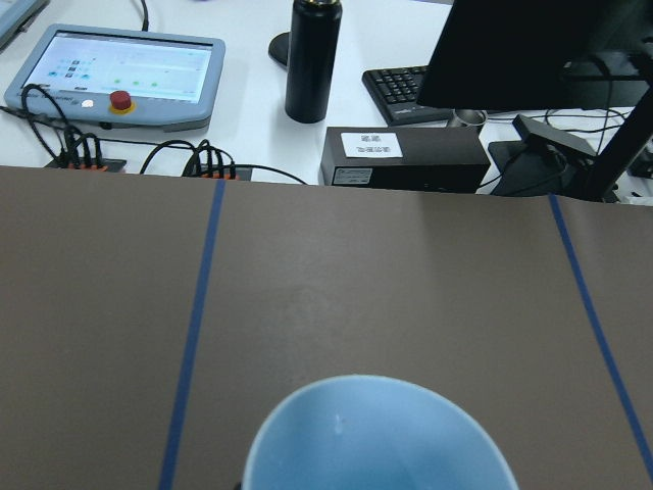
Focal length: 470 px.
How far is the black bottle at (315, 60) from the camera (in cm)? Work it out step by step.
True size ≈ 6.6 cm
Edge pixels: (288, 58), (333, 62)
Size in pixels = √((333 − 288)² + (62 − 58)²) = 45 px
Depth = focal length × true size ÷ size in pixels = 470 × 6.6 ÷ 45 = 68.9 cm
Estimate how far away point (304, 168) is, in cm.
70.3
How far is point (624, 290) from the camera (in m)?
0.510
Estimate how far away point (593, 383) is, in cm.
43.9
